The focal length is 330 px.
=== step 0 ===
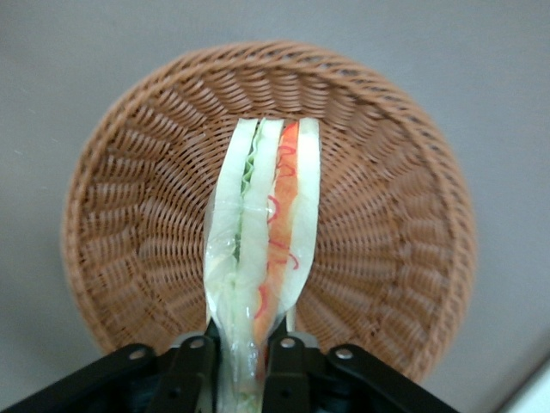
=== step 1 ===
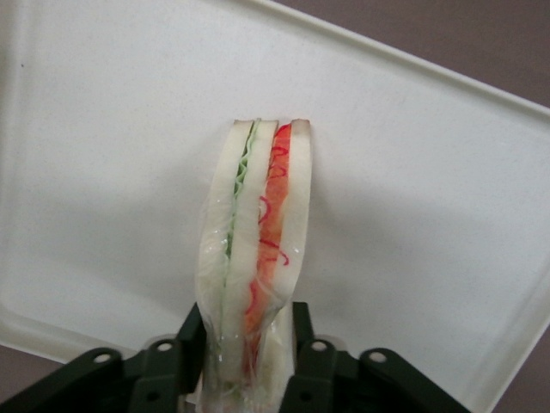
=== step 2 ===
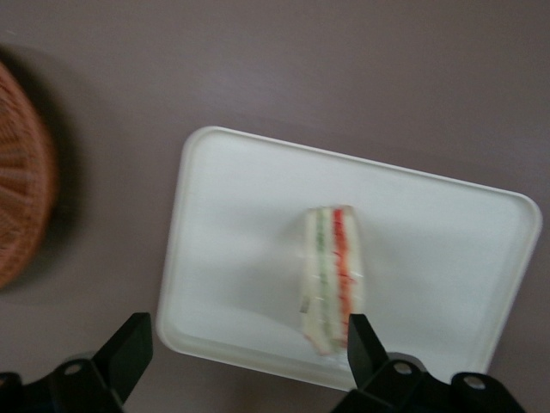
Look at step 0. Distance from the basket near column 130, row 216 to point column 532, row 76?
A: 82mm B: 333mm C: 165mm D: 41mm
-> B
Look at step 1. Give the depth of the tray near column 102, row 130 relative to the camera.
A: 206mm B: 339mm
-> A
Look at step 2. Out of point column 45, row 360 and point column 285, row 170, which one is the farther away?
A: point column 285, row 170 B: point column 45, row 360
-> B
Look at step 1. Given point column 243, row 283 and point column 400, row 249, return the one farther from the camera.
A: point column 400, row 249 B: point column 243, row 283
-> A
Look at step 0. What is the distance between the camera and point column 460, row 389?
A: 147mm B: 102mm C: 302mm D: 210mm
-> C
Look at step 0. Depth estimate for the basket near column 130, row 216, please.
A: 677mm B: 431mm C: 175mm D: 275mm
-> D
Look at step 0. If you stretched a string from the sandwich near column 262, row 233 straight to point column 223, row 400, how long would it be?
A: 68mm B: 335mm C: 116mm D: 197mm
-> A
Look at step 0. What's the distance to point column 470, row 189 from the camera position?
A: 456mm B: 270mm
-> B
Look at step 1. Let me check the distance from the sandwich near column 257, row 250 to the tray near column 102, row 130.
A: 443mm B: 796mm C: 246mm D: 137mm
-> D
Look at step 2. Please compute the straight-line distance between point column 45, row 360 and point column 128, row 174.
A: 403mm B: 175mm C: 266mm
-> C
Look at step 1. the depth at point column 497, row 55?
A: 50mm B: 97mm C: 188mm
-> C
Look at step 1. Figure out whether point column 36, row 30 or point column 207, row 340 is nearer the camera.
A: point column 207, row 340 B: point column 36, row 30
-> A
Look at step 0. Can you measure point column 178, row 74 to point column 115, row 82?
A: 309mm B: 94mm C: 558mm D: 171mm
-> B
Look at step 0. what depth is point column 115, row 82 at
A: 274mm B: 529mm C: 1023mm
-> A
